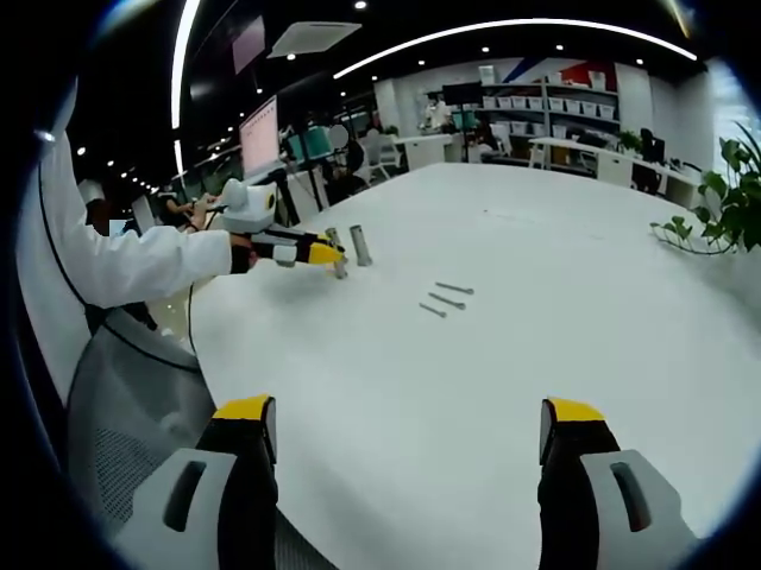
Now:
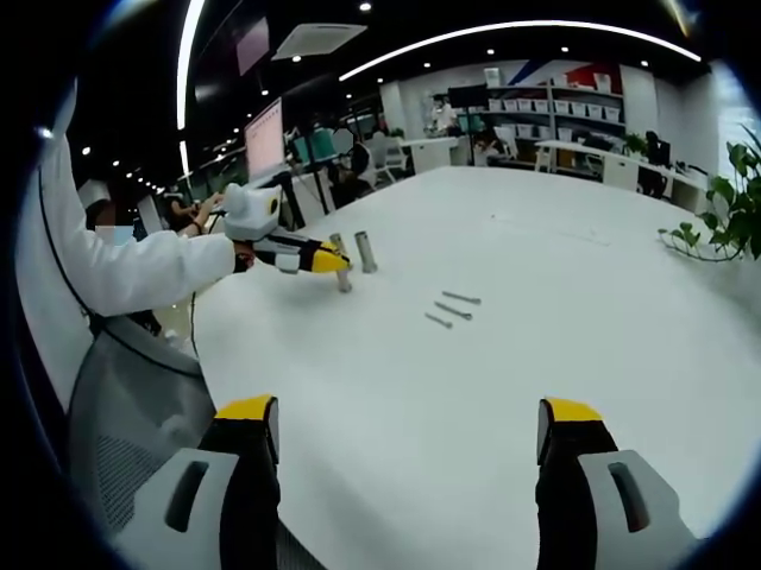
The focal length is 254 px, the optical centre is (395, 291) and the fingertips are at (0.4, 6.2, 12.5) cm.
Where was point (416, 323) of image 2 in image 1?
[411, 316]
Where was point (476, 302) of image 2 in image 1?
[469, 292]
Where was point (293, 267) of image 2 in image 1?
[290, 259]
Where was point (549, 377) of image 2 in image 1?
[545, 372]
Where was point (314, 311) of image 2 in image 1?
[310, 304]
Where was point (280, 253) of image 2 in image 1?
[277, 245]
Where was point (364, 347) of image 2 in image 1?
[360, 337]
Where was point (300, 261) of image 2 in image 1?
[297, 253]
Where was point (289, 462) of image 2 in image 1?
[287, 462]
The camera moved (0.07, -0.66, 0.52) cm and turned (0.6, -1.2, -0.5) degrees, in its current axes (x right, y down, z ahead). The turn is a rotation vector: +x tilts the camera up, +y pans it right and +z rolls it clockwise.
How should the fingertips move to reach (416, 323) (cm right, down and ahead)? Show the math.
Match in image 1: (411, 316)
Lens distortion: small
With the camera's turn undone = (411, 316) rotated by (-0.6, 1.2, 0.5) degrees = (416, 319)
Shift in y = 319 - 323 = -4 px, too small to triangulate
Depth ≈ 28.5 cm
Right of the camera ≈ 2.5 cm
Down from the camera ≈ 3.7 cm
From the fingertips = (right, down, depth) - fingertips = (2.5, 3.7, 28.5) - (0.4, 6.2, 12.5) = (2.1, -2.5, 16.0) cm
Between the fingers? no
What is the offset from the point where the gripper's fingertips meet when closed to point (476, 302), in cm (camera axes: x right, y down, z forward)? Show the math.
Match in image 1: (469, 292)
Lens distortion: small
With the camera's turn undone = (469, 292) rotated by (-0.6, 1.2, 0.5) degrees = (475, 295)
Shift in y = 295 - 302 = -7 px, too small to triangulate
Depth ≈ 29.5 cm
Right of the camera ≈ 9.8 cm
Down from the camera ≈ 1.3 cm
From the fingertips = (right, down, depth) - fingertips = (9.8, 1.3, 29.5) - (0.4, 6.2, 12.5) = (9.4, -4.9, 17.0) cm
Between the fingers? no
